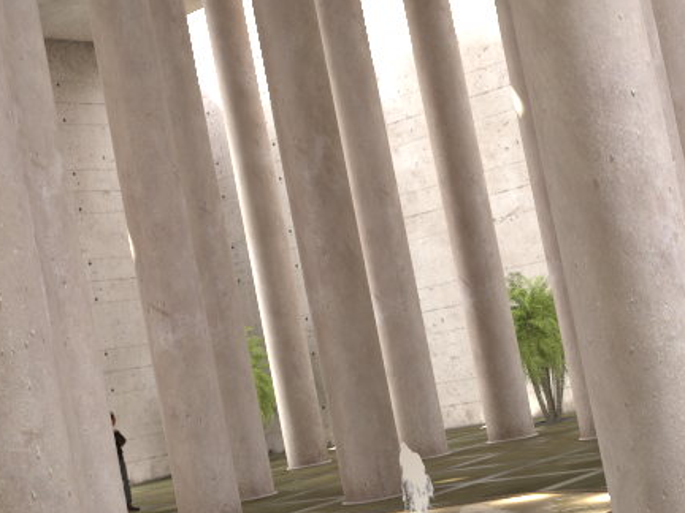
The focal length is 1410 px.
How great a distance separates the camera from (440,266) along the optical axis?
3071 centimetres

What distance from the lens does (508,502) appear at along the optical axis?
14.5 meters

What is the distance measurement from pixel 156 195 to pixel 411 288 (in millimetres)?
6916

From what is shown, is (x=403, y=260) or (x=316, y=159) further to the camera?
(x=403, y=260)

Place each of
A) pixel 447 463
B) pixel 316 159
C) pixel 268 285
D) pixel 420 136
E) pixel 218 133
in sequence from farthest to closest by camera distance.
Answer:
pixel 218 133 > pixel 420 136 > pixel 268 285 > pixel 447 463 > pixel 316 159

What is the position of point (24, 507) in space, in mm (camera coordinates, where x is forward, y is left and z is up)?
(8689, 2000, -1582)

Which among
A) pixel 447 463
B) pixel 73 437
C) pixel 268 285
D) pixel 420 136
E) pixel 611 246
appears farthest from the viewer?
pixel 420 136

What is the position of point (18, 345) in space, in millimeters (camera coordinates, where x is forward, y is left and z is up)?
(8837, 2069, -571)

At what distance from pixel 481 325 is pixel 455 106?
377cm

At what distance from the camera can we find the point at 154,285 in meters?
17.6

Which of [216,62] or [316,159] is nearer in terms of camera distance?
[316,159]

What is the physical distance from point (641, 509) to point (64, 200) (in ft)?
27.7

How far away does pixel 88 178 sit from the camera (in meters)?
32.4

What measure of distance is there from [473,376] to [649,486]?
852 inches

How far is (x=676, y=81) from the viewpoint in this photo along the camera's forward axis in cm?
1605

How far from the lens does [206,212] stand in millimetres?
21467

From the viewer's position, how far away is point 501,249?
29.8m

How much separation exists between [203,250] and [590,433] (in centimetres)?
637

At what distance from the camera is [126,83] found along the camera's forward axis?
699 inches

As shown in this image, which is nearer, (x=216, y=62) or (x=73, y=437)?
(x=73, y=437)

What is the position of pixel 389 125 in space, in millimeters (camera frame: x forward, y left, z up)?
(31351, -1014, 2884)

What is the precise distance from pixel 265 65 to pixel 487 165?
1259 centimetres

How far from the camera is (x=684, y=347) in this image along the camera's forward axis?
346 inches
